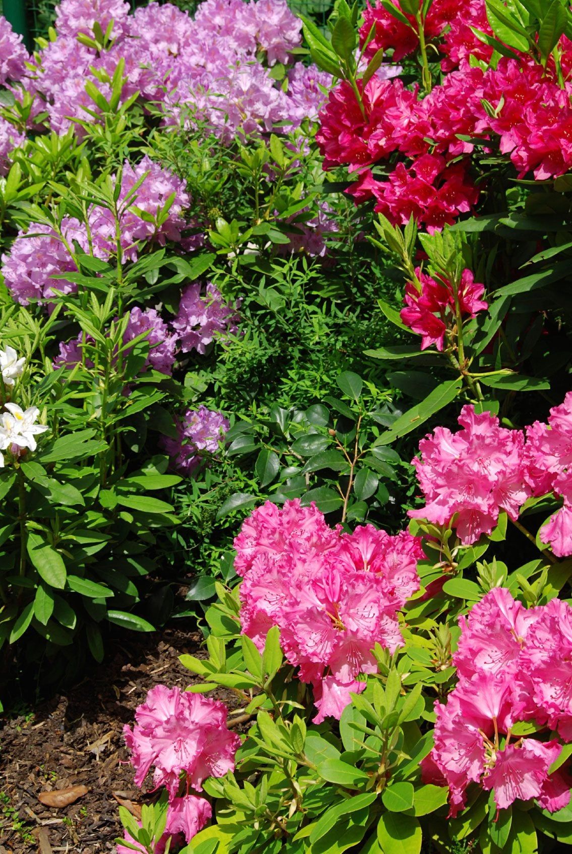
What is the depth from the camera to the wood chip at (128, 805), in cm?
210.0
